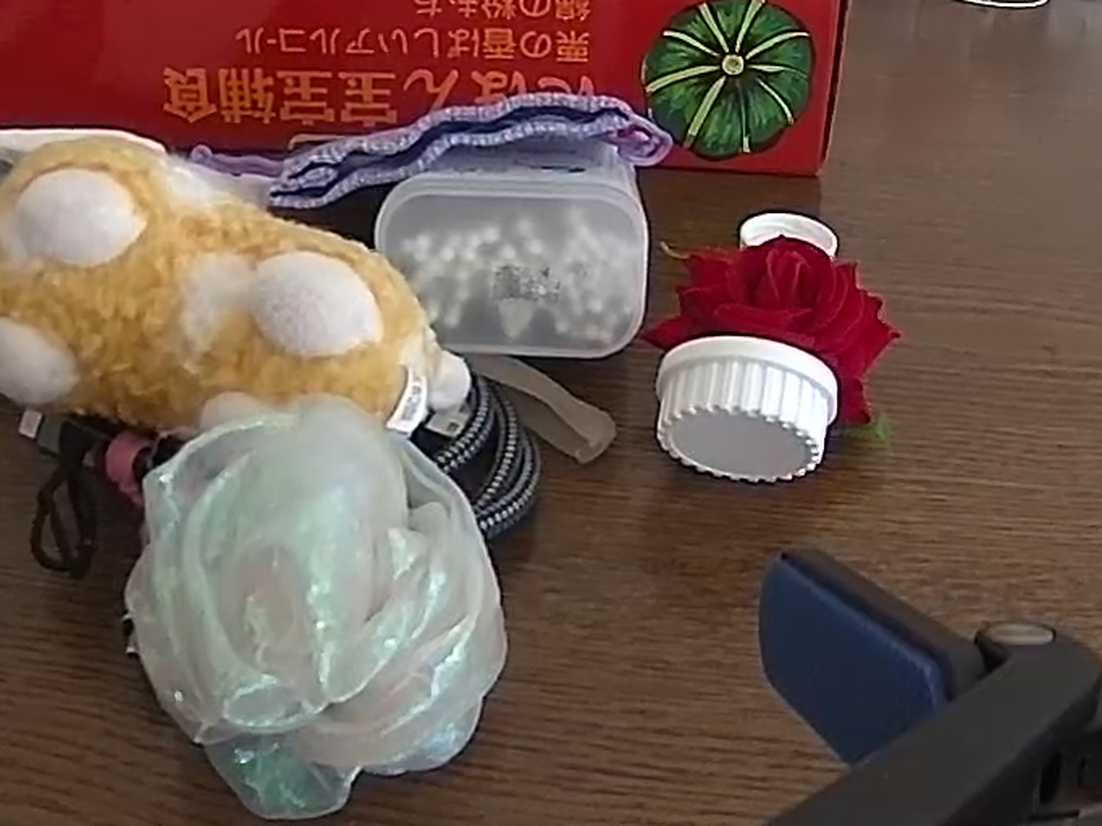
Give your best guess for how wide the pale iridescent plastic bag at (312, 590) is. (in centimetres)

5.8 centimetres

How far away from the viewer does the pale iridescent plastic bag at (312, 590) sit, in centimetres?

17.3 centimetres

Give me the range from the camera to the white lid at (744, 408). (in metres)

0.240 metres

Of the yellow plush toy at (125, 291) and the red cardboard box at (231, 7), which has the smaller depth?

the yellow plush toy

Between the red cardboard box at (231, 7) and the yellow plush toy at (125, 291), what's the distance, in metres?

0.201 metres

